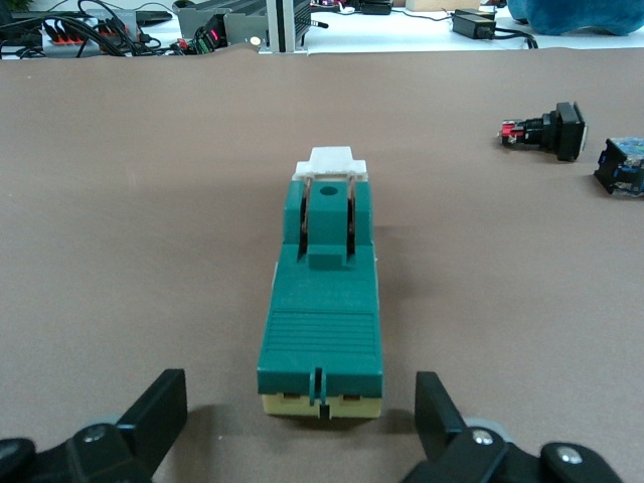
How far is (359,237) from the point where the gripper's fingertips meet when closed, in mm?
72

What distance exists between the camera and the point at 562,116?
0.309 meters

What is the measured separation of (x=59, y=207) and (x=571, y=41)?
89.7cm

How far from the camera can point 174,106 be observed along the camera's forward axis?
44.0 centimetres

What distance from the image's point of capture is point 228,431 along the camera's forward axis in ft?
0.469

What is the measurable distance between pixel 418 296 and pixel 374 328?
2.46 inches

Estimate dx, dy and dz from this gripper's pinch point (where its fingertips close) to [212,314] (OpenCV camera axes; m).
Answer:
(-0.044, -0.029, 0.026)

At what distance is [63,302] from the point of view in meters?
0.198

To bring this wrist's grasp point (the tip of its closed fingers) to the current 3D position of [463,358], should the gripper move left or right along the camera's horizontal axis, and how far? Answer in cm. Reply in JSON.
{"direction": "right", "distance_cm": 7.0}

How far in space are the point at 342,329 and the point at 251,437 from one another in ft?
0.169

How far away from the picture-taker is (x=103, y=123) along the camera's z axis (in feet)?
1.311

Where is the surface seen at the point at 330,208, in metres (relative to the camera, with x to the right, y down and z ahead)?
(0.002, -0.017, 0.177)

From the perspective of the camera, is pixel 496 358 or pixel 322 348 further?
pixel 496 358

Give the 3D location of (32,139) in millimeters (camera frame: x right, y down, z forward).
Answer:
(-278, -101, 368)

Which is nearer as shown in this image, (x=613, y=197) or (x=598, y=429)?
(x=598, y=429)

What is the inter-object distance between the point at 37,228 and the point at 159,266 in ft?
0.328

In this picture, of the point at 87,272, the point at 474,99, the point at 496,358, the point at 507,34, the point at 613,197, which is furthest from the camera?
the point at 507,34

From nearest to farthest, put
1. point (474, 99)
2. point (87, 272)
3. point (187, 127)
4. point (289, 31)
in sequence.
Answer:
point (87, 272), point (187, 127), point (474, 99), point (289, 31)

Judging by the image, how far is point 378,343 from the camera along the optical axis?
13.7 centimetres

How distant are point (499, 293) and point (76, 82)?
59.4cm

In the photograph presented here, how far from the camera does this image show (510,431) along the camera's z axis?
0.465ft

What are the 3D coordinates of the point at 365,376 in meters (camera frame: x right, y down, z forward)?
(0.013, 0.043, 0.128)

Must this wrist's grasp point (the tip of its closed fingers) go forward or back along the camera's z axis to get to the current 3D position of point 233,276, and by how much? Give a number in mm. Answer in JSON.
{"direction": "forward", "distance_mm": 48}

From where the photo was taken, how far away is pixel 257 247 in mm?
232

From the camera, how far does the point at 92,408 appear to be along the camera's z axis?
15.2 cm

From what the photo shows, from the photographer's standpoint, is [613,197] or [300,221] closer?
[300,221]

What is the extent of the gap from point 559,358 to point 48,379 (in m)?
0.217
